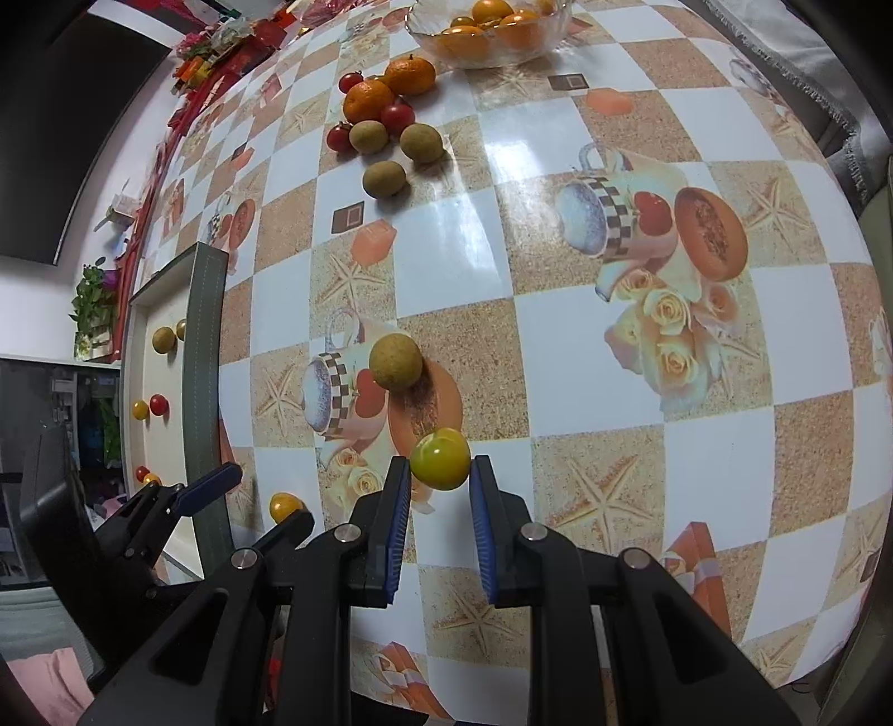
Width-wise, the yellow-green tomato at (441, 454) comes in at 2.0 centimetres.
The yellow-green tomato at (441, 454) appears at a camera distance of 11.4 centimetres.
